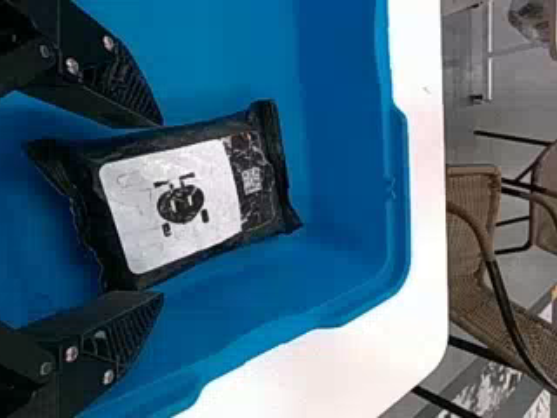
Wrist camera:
camera to the point at (369, 107) distance pls
Answer in centimeters. 24.2 cm
How far off is the point at (451, 110) from whoever took this picture, in centimeters? 180.4 cm
Quick one: depth of the point at (255, 237), in centimeters? 22.8 cm
Which is more close to camera, the point at (495, 42) or the point at (188, 94)? The point at (188, 94)
depth of the point at (141, 162)
Answer in centimeters. 18.1 cm
